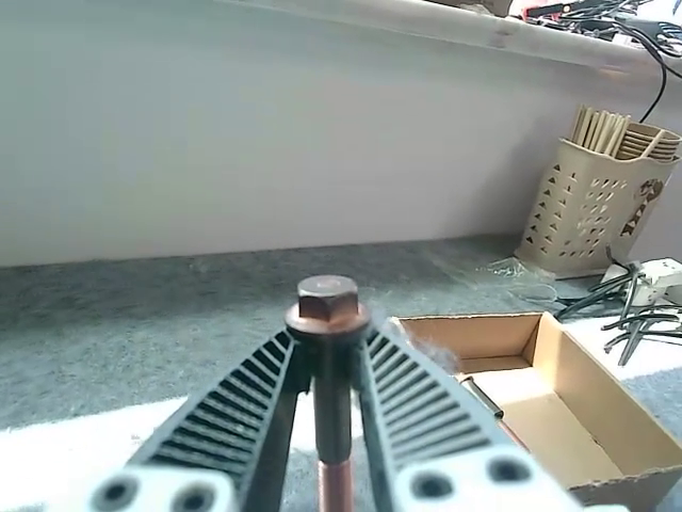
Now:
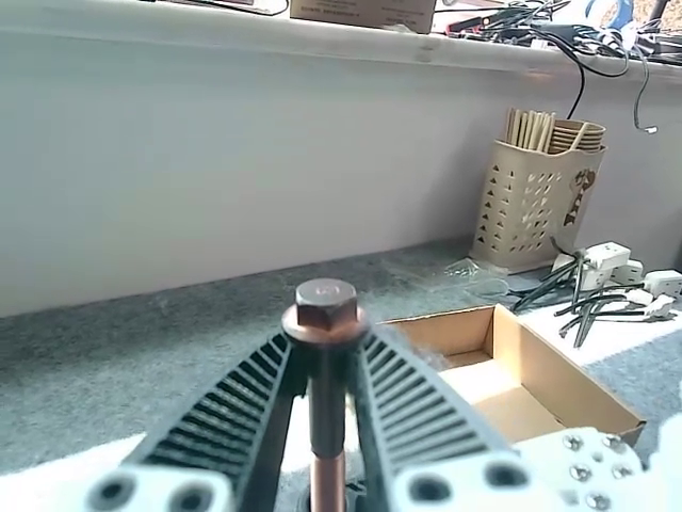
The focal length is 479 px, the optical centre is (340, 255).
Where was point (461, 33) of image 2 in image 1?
[540, 19]
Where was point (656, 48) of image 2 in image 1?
out of view
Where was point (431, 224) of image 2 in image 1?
[479, 218]
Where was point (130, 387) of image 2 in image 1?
[166, 350]
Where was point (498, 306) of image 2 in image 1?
[545, 314]
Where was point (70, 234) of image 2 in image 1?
[122, 189]
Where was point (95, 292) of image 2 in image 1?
[139, 250]
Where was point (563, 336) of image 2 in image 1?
[607, 351]
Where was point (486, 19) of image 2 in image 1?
[567, 7]
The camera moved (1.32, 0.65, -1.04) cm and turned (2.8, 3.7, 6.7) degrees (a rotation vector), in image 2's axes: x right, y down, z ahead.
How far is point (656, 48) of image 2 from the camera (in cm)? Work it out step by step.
Same point in image 1: out of view, so can't triangulate
Estimated depth: about 73.5 cm
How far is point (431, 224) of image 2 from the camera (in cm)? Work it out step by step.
Same point in image 1: (479, 218)
Lens distortion: small
With the camera's turn undone = (479, 218) rotated by (-2.8, -3.7, -6.7) degrees = (442, 228)
Disparity in x = 442 - 431 = 11 px
Pixels from centre = 442 - 340 = 102 px
Depth = (focal length * move right - pixels from centre * move ahead) / disparity = (479 * 1.32 - 102 * (-1.04)) / 11 = (632.28 - (-106.08)) / 11 = 738.36 / 11 = 67.1 cm
